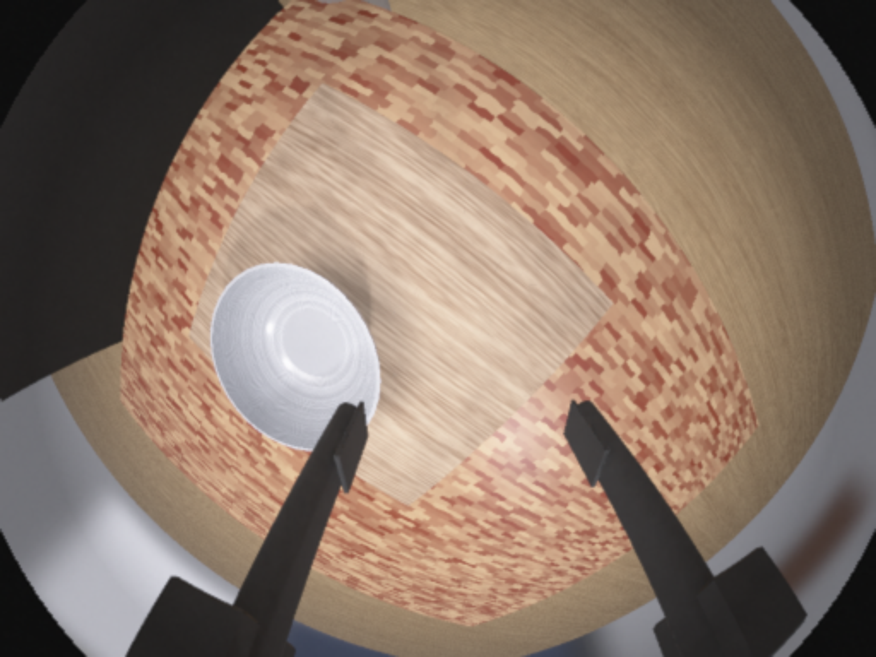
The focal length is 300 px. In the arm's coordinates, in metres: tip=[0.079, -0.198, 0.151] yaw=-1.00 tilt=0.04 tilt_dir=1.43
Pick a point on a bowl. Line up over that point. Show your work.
Bowl: pixel (291, 353)
Going straight down, the gripper lands at: (460, 314)
Gap right in the picture ≈ -0.187 m
Gap up in the picture ≈ -0.044 m
Picture right, in the arm's axes = (cos(yaw), sin(yaw)) = (cos(-1.00), sin(-1.00)) = (0.540, -0.841)
Picture up, in the arm's axes = (-sin(yaw), cos(yaw)) = (0.841, 0.540)
Move = gap right · picture right + gap up · picture up = -0.187 · (0.540, -0.841) + (-0.044) · (0.841, 0.540) = (-0.138, 0.134) m
Target = tip + move = (0.079, -0.198) + (-0.138, 0.134) = (-0.059, -0.064) m
Length of the move = √((-0.138)² + 0.134²) = 0.192 m
Already lined up (within 0.02 m)? 0.192 ≥ 0.02, so no
